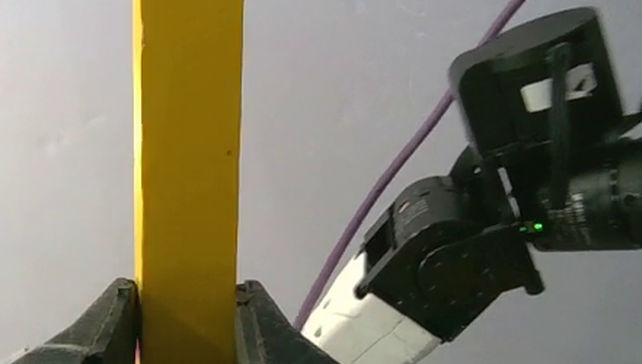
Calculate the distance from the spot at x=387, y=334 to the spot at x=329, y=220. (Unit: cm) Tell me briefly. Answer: Straight-line distance, the spot at x=387, y=334 to the spot at x=329, y=220: 36.7cm.
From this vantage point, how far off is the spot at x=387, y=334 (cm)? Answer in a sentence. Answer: From the lens, the spot at x=387, y=334 is about 35.3cm away.
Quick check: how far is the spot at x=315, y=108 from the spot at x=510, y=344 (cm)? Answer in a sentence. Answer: A string stretched from the spot at x=315, y=108 to the spot at x=510, y=344 would measure 34.6cm.
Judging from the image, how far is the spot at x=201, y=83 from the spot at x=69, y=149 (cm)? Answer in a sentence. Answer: The Euclidean distance from the spot at x=201, y=83 to the spot at x=69, y=149 measures 64.5cm.
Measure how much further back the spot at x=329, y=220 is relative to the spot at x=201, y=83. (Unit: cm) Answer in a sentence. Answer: The extra depth of the spot at x=329, y=220 over the spot at x=201, y=83 is 60.0cm.
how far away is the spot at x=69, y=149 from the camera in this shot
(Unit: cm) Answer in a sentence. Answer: The picture puts the spot at x=69, y=149 at a depth of 70.2cm.
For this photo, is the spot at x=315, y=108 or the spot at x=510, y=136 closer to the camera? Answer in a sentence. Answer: Measured from the camera, the closer of the spot at x=315, y=108 and the spot at x=510, y=136 is the spot at x=510, y=136.
